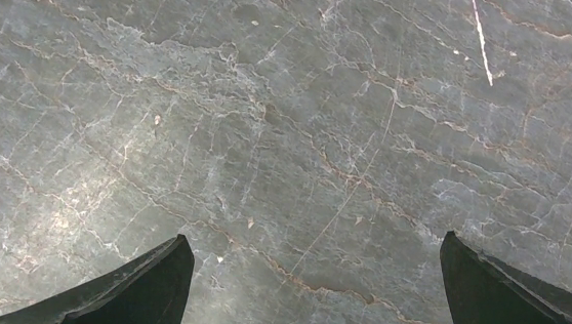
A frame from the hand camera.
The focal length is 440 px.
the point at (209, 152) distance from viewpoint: 9.4 inches.
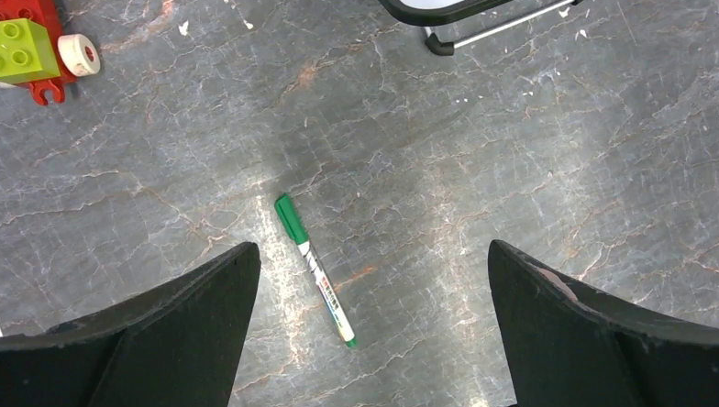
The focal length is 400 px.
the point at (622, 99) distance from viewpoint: 13.8 inches.
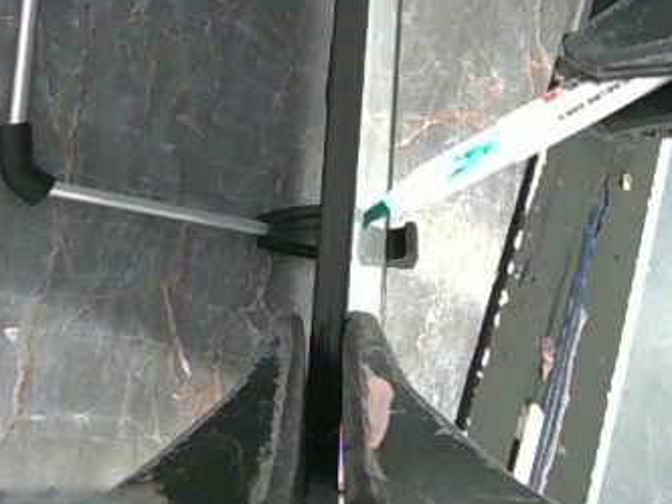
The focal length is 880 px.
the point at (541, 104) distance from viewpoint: 7.2 inches.
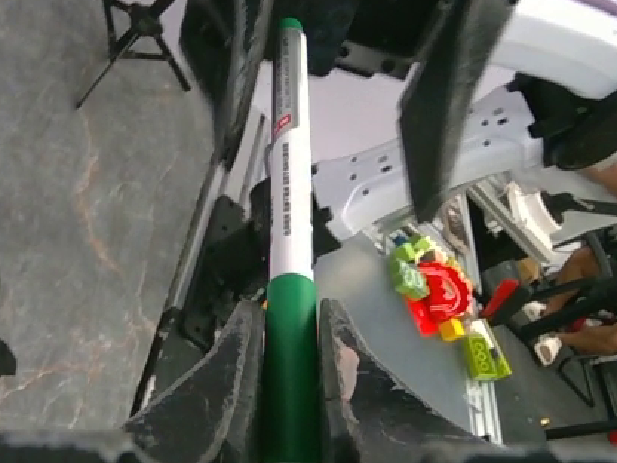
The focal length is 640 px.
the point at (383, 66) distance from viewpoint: 10.3 inches.
